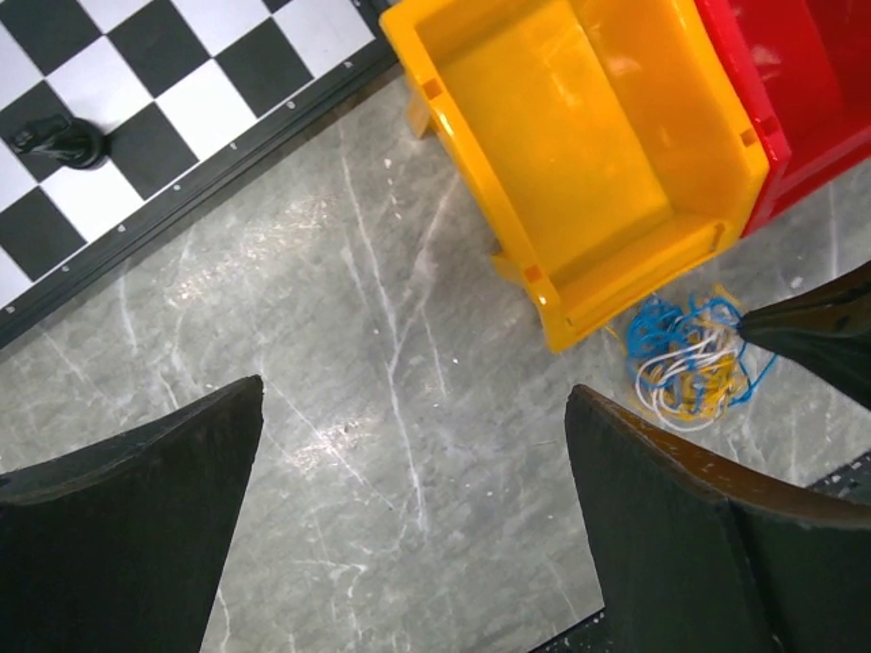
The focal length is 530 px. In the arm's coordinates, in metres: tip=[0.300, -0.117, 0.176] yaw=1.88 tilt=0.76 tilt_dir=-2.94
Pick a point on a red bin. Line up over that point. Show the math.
Red bin: pixel (794, 55)
Spot straight below the gripper: (396, 323)
Error right in the image ≈ 0.229 m
Error up in the image ≈ 0.158 m
Image right, in the arm's axes = (cos(yaw), sin(yaw)) = (cos(1.88), sin(1.88)) = (-0.304, 0.953)
Image up, in the arm's axes = (-sin(yaw), cos(yaw)) = (-0.953, -0.304)
Move = error right × image right + error up × image up = 0.229 × (-0.304, 0.953) + 0.158 × (-0.953, -0.304) = (-0.220, 0.170) m
New position = tip + move = (0.300, -0.117) + (-0.220, 0.170) = (0.080, 0.053) m
Distance to move = √((-0.220)² + 0.170²) = 0.278 m
Lined up to begin with (within 0.02 m)? 0.278 ≥ 0.02, so no
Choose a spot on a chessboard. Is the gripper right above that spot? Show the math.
Chessboard: pixel (198, 87)
Spot straight below the gripper: (396, 323)
Error right in the image ≈ -0.099 m
Error up in the image ≈ 0.121 m
Image right, in the arm's axes = (cos(yaw), sin(yaw)) = (cos(1.88), sin(1.88)) = (-0.304, 0.953)
Image up, in the arm's axes = (-sin(yaw), cos(yaw)) = (-0.953, -0.304)
Move = error right × image right + error up × image up = -0.099 × (-0.304, 0.953) + 0.121 × (-0.953, -0.304) = (-0.085, -0.131) m
New position = tip + move = (0.300, -0.117) + (-0.085, -0.131) = (0.215, -0.248) m
Distance to move = √((-0.085)² + (-0.131)²) = 0.156 m
Lined up (within 0.02 m)? 0.156 ≥ 0.02, so no
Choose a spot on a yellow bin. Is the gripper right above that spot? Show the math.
Yellow bin: pixel (591, 121)
Spot straight below the gripper: (396, 323)
Error right in the image ≈ 0.110 m
Error up in the image ≈ 0.117 m
Image right, in the arm's axes = (cos(yaw), sin(yaw)) = (cos(1.88), sin(1.88)) = (-0.304, 0.953)
Image up, in the arm's axes = (-sin(yaw), cos(yaw)) = (-0.953, -0.304)
Move = error right × image right + error up × image up = 0.110 × (-0.304, 0.953) + 0.117 × (-0.953, -0.304) = (-0.145, 0.069) m
New position = tip + move = (0.300, -0.117) + (-0.145, 0.069) = (0.155, -0.048) m
Distance to move = √((-0.145)² + 0.069²) = 0.161 m
Lined up (within 0.02 m)? 0.161 ≥ 0.02, so no
